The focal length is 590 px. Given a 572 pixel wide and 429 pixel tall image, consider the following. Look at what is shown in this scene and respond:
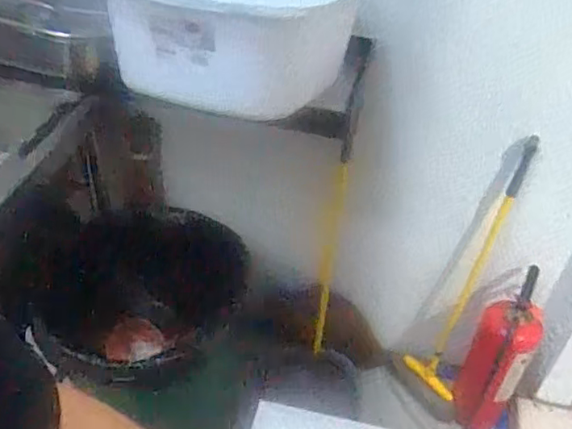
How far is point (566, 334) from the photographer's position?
1.401 meters

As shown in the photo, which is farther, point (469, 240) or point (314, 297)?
point (314, 297)

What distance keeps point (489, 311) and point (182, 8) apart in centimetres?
101.9

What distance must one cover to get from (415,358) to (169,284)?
2.236 ft

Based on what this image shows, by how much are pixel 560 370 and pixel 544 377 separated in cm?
4.9

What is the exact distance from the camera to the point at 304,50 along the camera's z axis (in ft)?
3.577

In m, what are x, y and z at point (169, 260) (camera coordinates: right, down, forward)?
(-0.282, 0.112, 1.439)

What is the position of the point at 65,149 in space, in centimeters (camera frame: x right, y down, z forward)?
(-45.8, -13.5, 123.4)

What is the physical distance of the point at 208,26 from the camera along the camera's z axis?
29.97 inches

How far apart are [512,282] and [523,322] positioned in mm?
116

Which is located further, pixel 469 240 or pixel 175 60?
pixel 469 240

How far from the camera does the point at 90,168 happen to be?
1292 mm

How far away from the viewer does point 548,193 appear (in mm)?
1230

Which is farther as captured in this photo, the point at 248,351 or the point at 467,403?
the point at 248,351

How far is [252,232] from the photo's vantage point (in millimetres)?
1772

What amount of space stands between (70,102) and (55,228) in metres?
0.362

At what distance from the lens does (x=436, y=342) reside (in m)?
1.551

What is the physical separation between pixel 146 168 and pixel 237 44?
2.000ft

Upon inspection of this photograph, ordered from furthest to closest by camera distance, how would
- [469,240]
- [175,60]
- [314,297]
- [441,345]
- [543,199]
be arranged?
[314,297] > [441,345] > [469,240] > [543,199] > [175,60]

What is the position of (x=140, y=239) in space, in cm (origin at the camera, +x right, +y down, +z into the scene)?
(-34.3, 5.8, 140.4)

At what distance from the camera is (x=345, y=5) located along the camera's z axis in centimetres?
102.4

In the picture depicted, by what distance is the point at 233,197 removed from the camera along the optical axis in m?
1.699

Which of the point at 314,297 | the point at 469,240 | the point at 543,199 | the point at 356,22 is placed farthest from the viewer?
the point at 314,297
